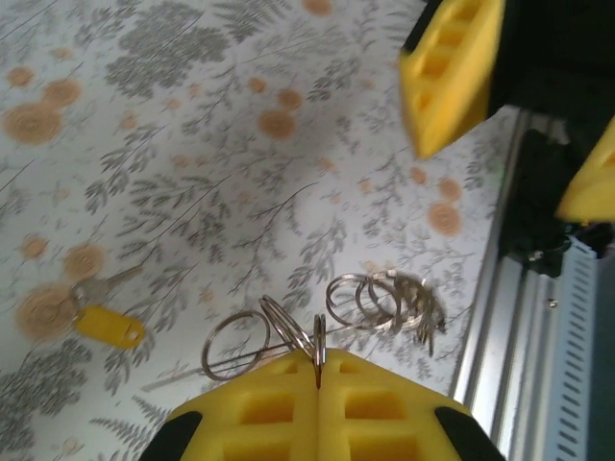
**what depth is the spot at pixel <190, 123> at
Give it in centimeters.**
36.8 cm or so.

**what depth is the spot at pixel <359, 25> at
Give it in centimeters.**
50.0 cm or so.

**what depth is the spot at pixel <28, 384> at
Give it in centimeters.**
24.9 cm or so.

